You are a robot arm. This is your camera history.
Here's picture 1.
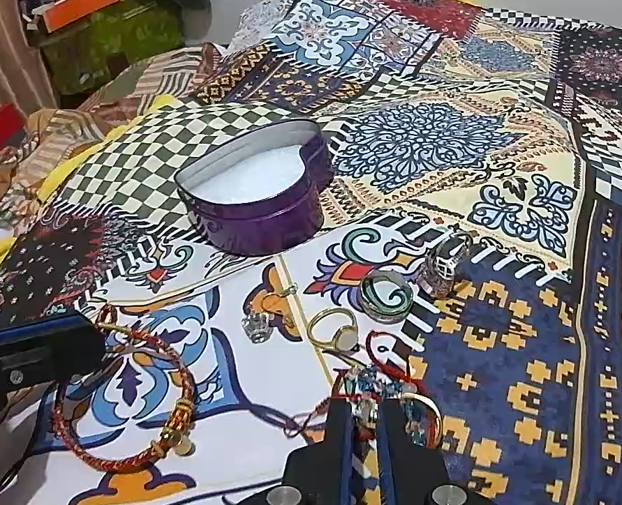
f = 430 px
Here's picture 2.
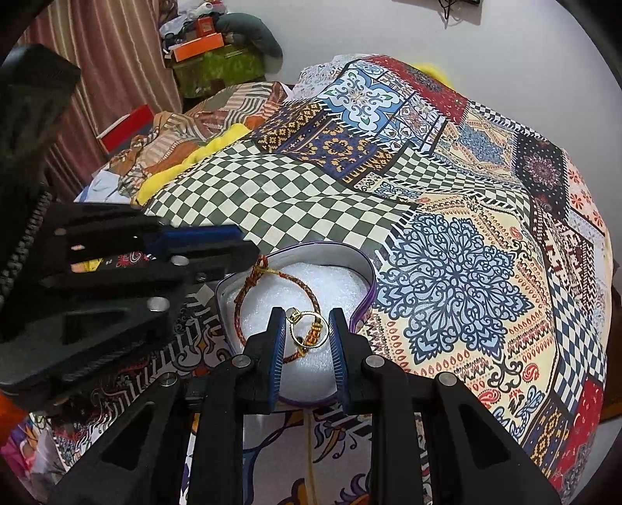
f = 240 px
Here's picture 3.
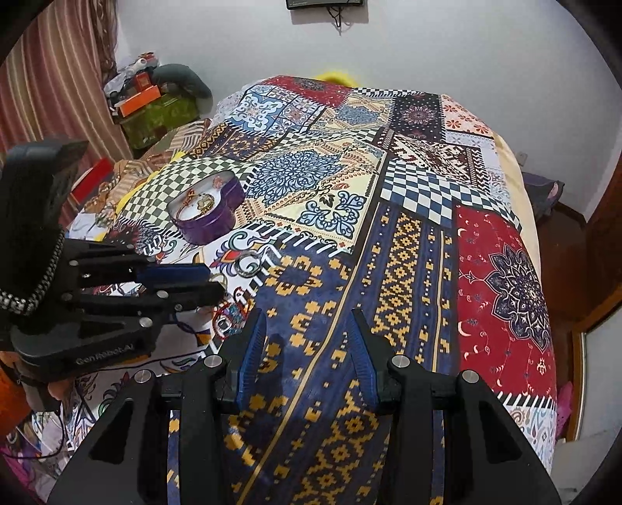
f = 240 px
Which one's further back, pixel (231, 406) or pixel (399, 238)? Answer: Pixel (399, 238)
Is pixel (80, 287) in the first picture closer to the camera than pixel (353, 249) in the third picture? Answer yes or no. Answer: No
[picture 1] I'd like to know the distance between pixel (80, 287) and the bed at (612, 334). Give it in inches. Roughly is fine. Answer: 12 inches
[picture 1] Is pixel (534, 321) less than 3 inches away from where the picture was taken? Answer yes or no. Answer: No
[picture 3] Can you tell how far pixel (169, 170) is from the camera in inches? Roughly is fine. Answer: 15 inches
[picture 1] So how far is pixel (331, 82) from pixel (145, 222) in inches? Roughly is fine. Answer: 12 inches
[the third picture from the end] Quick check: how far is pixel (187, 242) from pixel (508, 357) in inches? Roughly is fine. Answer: 8 inches
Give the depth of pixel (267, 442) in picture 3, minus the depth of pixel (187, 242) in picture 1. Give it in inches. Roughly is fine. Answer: -7 inches
